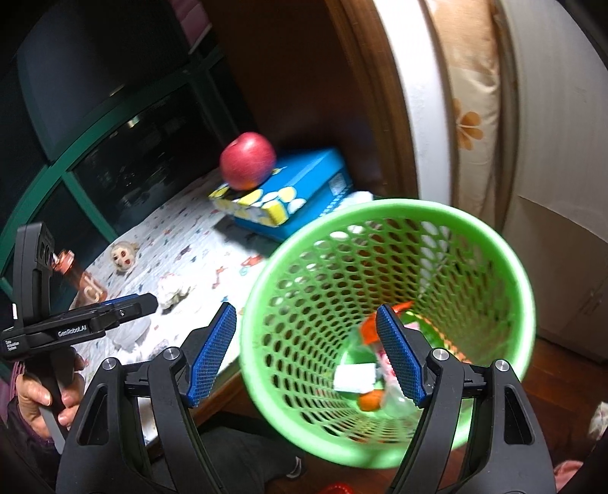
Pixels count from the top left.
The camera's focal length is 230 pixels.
* **the spot at (x=198, y=382) or the spot at (x=353, y=155) farther away:** The spot at (x=353, y=155).
* **closest to lens, the spot at (x=326, y=259) or the spot at (x=186, y=303):** The spot at (x=326, y=259).
* **the spot at (x=452, y=205) depth beyond the spot at (x=457, y=218):** 41.7 centimetres.
* **the spot at (x=168, y=151) depth value:** 72.9 centimetres.
